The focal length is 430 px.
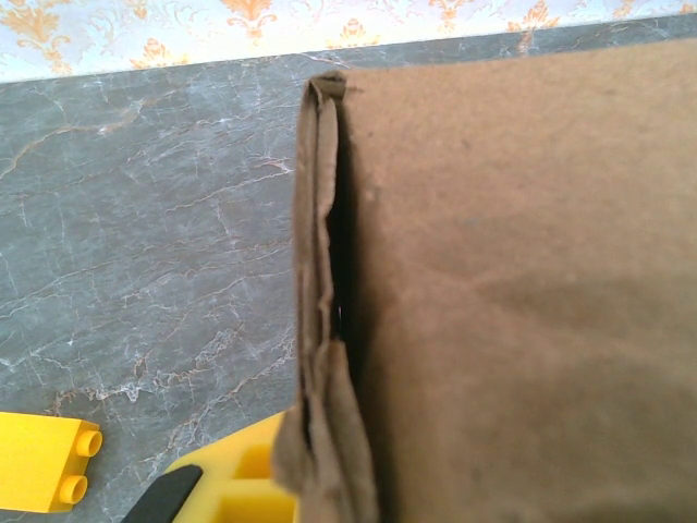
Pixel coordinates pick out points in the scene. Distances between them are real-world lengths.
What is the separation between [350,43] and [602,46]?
17.6cm

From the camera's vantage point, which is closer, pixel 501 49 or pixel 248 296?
pixel 248 296

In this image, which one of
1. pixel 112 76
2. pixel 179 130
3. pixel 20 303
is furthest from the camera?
pixel 112 76

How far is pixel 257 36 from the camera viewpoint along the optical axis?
1.001 feet

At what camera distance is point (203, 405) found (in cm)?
18.1

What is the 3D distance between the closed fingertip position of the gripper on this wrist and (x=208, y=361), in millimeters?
115

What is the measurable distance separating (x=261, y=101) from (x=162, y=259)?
0.121 m

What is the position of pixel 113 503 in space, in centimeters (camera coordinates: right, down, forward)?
(-8.8, 9.3, 16.3)

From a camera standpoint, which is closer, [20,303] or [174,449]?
[174,449]

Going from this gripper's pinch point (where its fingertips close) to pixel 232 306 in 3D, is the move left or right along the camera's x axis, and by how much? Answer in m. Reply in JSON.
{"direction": "left", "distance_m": 0.054}

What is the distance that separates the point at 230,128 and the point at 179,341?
135mm

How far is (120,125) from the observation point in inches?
10.32

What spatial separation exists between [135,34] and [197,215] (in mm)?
161

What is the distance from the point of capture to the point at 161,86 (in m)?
0.279

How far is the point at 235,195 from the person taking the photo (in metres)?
0.235

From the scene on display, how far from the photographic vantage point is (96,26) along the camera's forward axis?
0.285 metres

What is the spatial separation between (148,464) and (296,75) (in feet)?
0.782

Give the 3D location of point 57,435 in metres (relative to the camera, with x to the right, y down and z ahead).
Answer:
(-0.109, 0.066, 0.161)

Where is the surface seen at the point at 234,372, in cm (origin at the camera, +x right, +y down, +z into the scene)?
(-4.8, 4.8, 18.8)

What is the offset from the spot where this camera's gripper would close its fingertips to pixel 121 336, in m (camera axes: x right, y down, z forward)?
(-0.103, -0.001, 0.102)

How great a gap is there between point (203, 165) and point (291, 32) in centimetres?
13.3

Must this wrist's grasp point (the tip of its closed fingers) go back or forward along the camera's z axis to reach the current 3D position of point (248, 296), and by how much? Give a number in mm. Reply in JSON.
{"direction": "forward", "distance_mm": 112}

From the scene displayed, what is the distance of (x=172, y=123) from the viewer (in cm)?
26.2

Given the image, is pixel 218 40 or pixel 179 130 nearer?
pixel 179 130

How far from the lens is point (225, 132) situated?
258mm

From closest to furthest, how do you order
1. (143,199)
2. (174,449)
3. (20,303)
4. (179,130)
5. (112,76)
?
(174,449)
(20,303)
(143,199)
(179,130)
(112,76)

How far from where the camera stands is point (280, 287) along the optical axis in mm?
207
